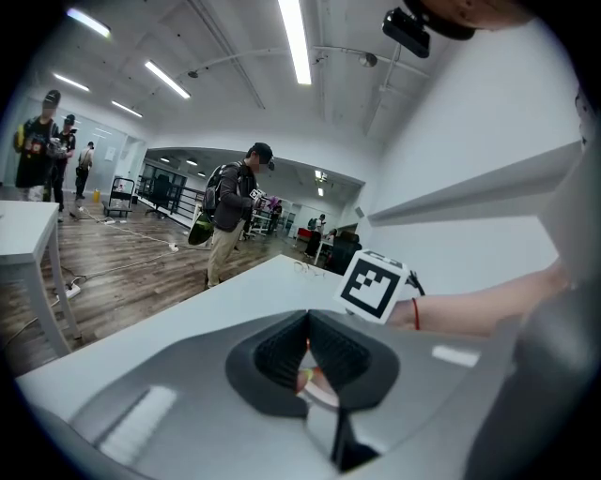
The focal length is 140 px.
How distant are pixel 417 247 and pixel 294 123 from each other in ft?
10.28

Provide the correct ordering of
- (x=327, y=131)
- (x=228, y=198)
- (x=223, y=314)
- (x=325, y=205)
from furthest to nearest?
1. (x=325, y=205)
2. (x=327, y=131)
3. (x=228, y=198)
4. (x=223, y=314)

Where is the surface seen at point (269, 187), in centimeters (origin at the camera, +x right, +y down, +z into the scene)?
(-123.9, -190.6, 486.5)

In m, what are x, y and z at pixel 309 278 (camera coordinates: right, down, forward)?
(0.027, 0.175, 0.613)

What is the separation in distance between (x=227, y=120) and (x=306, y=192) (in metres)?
3.19

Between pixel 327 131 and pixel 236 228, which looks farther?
pixel 327 131

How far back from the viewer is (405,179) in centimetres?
129.1

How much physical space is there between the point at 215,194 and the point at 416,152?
2026mm

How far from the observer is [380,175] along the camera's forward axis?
217.7 centimetres

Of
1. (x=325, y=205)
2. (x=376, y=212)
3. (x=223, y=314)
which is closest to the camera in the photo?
(x=223, y=314)

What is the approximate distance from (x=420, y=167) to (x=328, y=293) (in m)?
1.44

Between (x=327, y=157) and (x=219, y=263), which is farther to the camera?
(x=327, y=157)

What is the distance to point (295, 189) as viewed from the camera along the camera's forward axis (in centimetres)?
481.3

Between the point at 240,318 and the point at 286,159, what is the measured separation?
2.89 meters

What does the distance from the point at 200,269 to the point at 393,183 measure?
8.874ft

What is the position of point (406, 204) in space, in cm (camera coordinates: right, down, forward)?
(101.5, -34.5, 120.4)

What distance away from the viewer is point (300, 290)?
18.81 inches

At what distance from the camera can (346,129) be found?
238.4 centimetres

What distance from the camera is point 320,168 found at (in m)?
2.51

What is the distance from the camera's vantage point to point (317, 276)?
676 mm

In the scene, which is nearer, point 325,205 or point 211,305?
point 211,305

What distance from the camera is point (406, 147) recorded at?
1.37 meters

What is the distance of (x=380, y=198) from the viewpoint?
6.232ft
